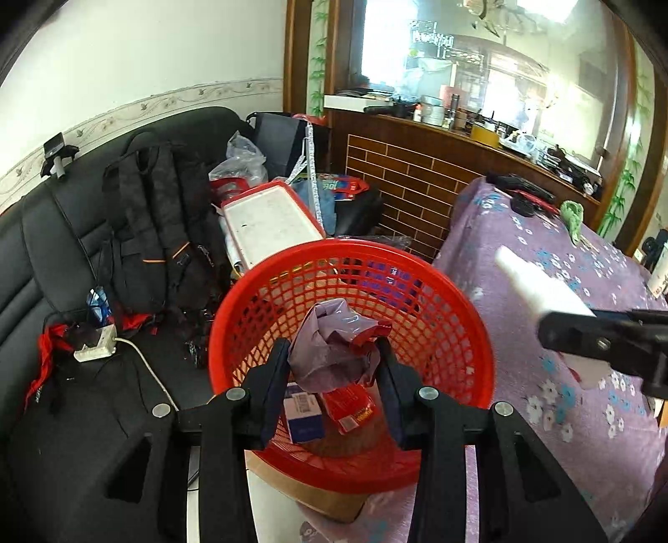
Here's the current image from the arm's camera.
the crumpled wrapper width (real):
4 cm
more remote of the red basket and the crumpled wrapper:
The red basket
